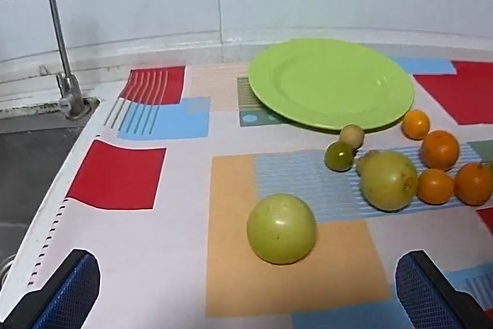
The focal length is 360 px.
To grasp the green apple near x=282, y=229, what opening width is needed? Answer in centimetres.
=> Maybe 5.0 centimetres.
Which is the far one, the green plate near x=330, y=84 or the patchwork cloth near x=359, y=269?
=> The green plate is further away.
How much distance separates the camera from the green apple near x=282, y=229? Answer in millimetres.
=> Maybe 239 millimetres.
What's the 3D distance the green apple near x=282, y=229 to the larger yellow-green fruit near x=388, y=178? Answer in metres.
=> Estimated: 0.100 metres.
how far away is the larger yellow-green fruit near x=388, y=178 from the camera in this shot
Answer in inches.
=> It's about 10.8 inches away.
